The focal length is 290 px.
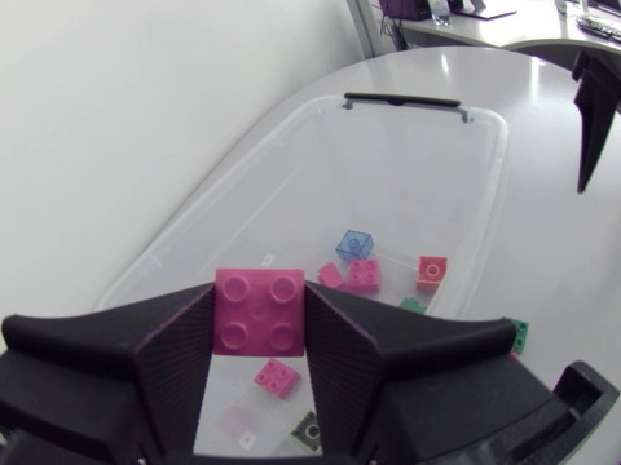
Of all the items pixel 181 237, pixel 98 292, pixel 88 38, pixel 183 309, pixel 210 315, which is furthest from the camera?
pixel 98 292

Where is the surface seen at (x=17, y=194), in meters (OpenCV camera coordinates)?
(-0.432, -0.048, 0.270)

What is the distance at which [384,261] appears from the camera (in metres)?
0.33

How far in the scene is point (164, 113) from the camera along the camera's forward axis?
48.2cm

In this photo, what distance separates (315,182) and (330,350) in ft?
0.75

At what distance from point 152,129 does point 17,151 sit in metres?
0.26

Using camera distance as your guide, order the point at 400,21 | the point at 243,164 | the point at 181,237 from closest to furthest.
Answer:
the point at 181,237
the point at 243,164
the point at 400,21

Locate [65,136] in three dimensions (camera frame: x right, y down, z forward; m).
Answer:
(-0.381, -0.150, 0.324)

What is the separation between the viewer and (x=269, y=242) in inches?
10.31

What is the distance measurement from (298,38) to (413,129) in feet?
2.63

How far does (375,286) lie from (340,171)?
0.415 ft

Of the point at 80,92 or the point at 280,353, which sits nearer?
the point at 280,353

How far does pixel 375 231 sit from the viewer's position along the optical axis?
1.194ft

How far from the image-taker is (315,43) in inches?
35.05

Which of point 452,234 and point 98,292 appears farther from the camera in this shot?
point 98,292

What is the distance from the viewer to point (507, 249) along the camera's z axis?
286mm

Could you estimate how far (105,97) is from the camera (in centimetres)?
37.0

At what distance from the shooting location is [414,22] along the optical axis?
0.98 m

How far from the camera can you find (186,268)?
0.666 feet

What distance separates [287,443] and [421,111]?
312 millimetres

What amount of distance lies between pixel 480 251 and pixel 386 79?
680 mm

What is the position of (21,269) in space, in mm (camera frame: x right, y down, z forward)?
(-444, 72, 289)

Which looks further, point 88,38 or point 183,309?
point 88,38
